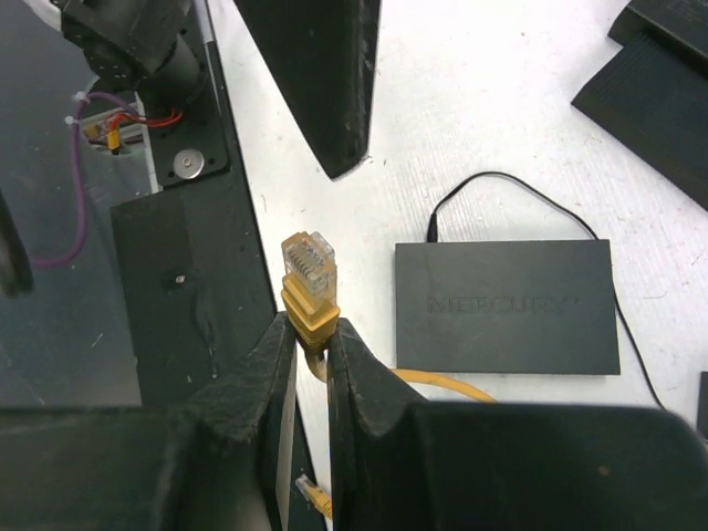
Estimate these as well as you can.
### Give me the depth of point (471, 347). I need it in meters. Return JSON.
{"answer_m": 0.37}

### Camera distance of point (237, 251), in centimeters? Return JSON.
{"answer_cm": 42}

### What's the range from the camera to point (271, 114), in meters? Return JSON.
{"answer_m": 0.44}

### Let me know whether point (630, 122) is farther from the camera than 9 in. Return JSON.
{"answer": true}

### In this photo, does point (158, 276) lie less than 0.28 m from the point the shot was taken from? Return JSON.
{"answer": false}

